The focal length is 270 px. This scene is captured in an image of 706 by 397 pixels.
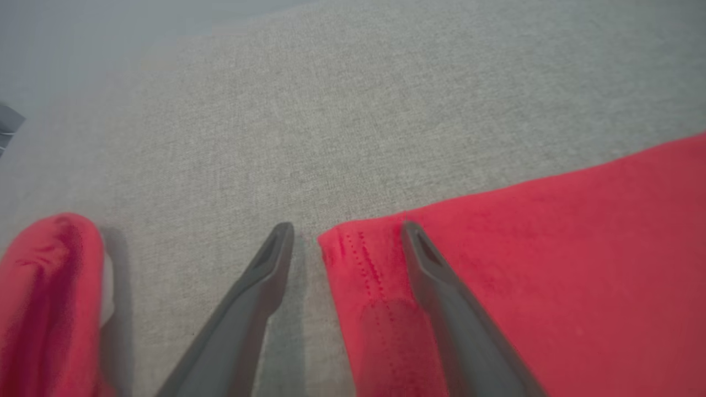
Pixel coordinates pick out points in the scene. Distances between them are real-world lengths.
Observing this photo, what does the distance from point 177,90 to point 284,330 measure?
0.17m

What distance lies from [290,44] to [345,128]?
0.09 meters

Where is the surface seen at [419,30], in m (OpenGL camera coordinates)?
(0.042, 0.112, -0.165)

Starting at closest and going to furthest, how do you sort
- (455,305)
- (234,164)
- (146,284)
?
(455,305)
(146,284)
(234,164)

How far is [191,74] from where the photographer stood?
6.92 inches

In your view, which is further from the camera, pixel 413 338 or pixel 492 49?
pixel 492 49

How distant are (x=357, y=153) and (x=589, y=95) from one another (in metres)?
0.12

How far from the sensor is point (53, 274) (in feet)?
0.30

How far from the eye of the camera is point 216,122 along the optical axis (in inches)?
5.83

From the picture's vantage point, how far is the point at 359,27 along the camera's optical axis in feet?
0.58

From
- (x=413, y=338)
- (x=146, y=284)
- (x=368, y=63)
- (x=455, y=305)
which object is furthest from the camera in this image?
(x=368, y=63)

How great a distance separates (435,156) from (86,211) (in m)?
0.18

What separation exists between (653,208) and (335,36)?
18.6 cm

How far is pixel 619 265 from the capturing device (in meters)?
0.09

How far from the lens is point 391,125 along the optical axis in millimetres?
131

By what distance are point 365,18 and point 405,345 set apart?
7.85 inches

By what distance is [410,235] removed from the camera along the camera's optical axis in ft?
0.30

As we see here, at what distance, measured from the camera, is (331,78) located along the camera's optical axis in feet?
0.50

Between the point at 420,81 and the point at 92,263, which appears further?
the point at 420,81

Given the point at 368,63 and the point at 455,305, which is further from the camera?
the point at 368,63

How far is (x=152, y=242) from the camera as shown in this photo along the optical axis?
11.9 cm

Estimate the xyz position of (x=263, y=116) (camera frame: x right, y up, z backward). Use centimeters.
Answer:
(-4.8, 5.1, -14.5)

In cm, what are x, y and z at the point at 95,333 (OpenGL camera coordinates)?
(-9.0, -4.4, -9.0)
